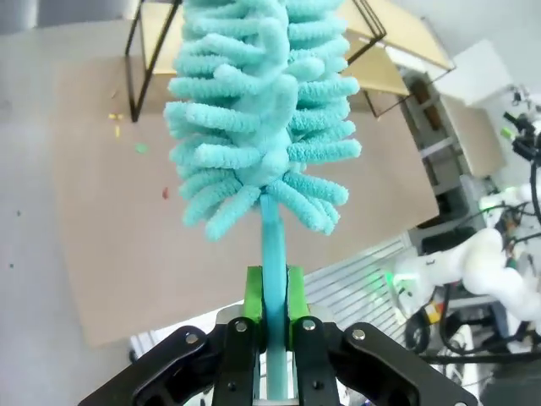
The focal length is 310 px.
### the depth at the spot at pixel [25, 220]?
101.2 cm

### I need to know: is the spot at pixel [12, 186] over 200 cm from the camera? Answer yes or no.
no

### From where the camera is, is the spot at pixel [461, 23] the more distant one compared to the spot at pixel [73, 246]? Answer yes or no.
yes

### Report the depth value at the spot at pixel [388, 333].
96.7 cm

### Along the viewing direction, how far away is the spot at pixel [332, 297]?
89.1 cm

